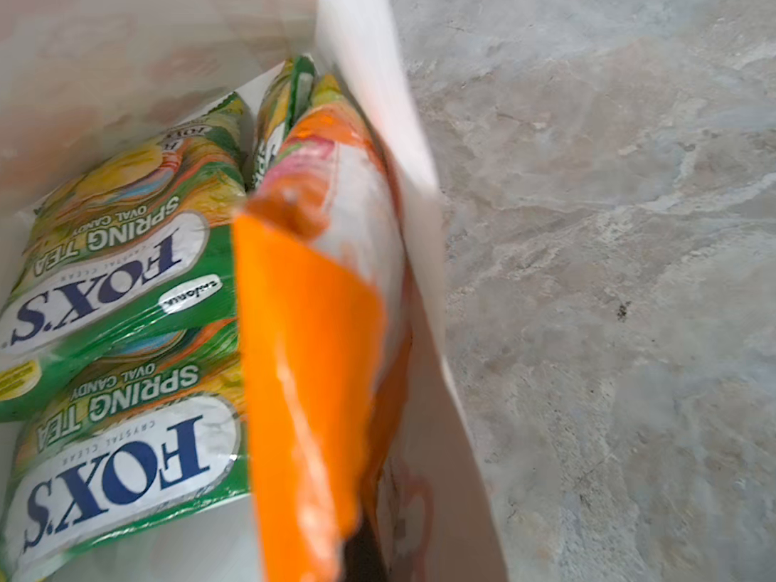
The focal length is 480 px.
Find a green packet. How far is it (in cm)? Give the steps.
Location: (133, 453)
Edges: (64, 387), (136, 531)
Size in the image = √((136 - 64)² + (531 - 387)²) = 161 px
Physical size ≈ 6.2 cm
Distance = focal length × physical size / size in the image = 480 × 6.2 / 161 = 18.5 cm
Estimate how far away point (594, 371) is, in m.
0.243
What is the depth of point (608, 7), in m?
0.351
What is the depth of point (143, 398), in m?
0.185
